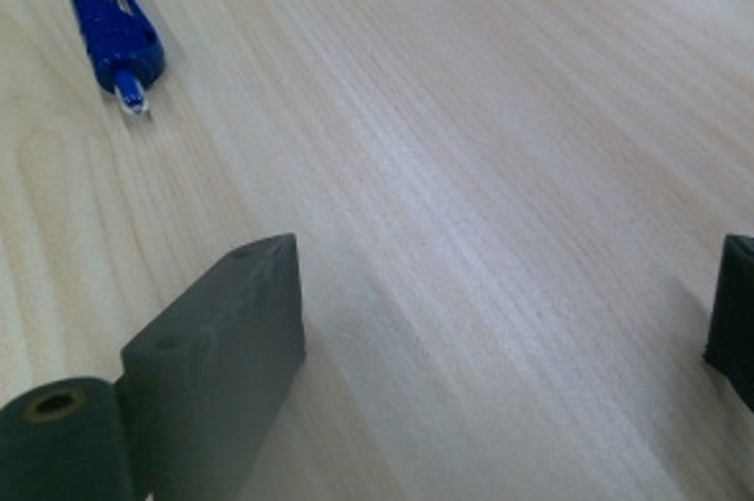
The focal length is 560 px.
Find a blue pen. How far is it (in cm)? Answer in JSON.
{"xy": [118, 34], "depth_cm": 13.1}
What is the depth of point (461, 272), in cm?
11.1
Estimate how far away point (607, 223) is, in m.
0.116
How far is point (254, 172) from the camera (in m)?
0.123
